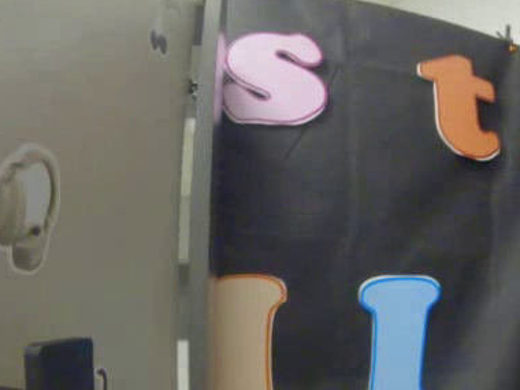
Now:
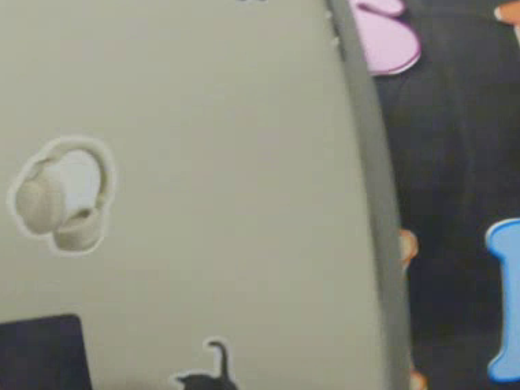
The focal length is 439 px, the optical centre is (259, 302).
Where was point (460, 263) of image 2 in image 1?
[329, 313]
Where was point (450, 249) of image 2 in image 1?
[321, 300]
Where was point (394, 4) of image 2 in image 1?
[314, 55]
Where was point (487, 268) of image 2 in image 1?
[357, 321]
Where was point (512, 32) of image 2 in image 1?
[429, 89]
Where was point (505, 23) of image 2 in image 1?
[424, 80]
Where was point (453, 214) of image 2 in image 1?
[328, 266]
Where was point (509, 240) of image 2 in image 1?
[382, 295]
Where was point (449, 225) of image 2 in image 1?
[322, 276]
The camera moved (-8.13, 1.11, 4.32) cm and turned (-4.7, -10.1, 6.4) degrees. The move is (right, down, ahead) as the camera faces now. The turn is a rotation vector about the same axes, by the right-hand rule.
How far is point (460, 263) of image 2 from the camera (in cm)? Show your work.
In image 1: (329, 313)
Lens distortion: too large to triangulate
Estimated depth: about 64.1 cm
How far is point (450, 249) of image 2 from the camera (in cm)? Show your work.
In image 1: (321, 300)
Lens distortion: too large to triangulate
Estimated depth: about 63.9 cm
